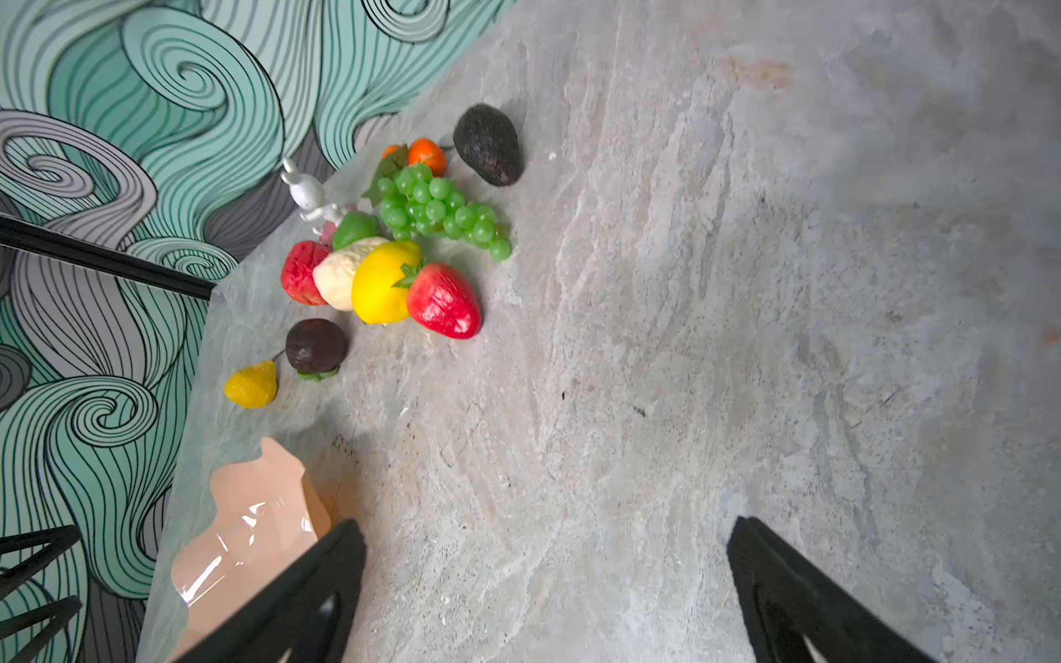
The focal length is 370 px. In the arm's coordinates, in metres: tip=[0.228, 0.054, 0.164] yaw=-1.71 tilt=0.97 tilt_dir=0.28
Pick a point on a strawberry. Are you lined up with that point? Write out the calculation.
Strawberry: pixel (444, 307)
Going straight down, the gripper lands at: (677, 510)
Error right in the picture ≈ -0.168 m
Error up in the picture ≈ 0.149 m
Picture right, in the arm's axes = (cos(yaw), sin(yaw)) = (cos(-1.71), sin(-1.71)) = (-0.139, -0.990)
Picture up, in the arm's axes = (-sin(yaw), cos(yaw)) = (0.990, -0.139)
Move = error right * picture right + error up * picture up = -0.168 * (-0.139, -0.990) + 0.149 * (0.990, -0.139) = (0.171, 0.146) m
Goal = tip + move = (0.228, 0.054) + (0.171, 0.146) = (0.399, 0.200) m
Length of the move = sqrt(0.171^2 + 0.146^2) = 0.225 m
Lined up (within 0.02 m)? 0.225 >= 0.02, so no
